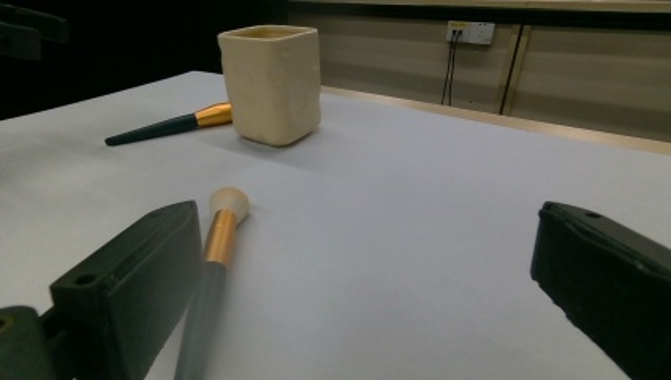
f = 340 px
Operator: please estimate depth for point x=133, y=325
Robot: ~0.062 m
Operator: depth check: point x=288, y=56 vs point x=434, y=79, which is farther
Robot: point x=434, y=79
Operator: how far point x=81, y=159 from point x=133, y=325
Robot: ~0.372 m
